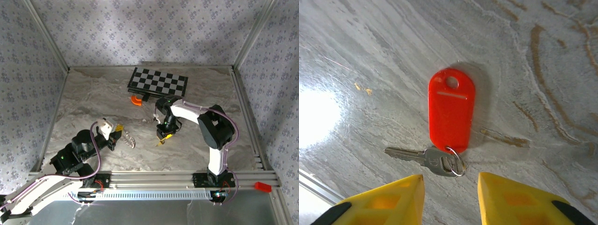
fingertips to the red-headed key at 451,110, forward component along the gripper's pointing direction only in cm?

About 0.9 cm along the axis.

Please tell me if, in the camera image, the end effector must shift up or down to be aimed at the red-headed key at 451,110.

Move the hand up.

